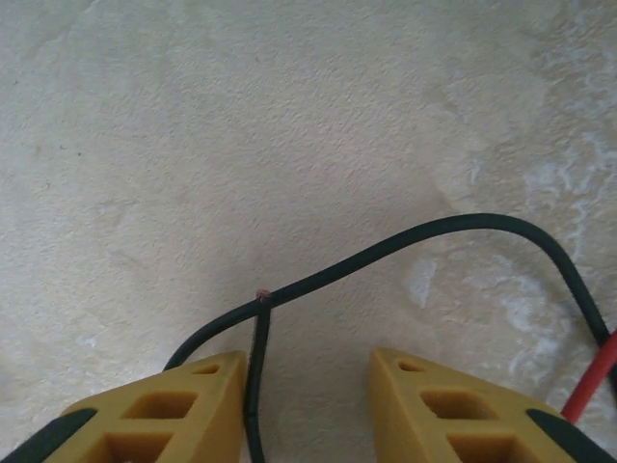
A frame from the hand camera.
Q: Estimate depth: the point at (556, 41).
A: ~9.2 centimeters
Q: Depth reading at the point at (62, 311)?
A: ~10.3 centimeters
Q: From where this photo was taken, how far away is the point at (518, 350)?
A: ~9.1 centimeters
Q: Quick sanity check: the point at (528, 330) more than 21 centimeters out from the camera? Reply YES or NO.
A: NO
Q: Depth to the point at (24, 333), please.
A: ~10.4 centimeters
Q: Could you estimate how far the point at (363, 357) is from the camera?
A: ~9.5 centimeters
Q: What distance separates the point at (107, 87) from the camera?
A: ~10.4 centimeters
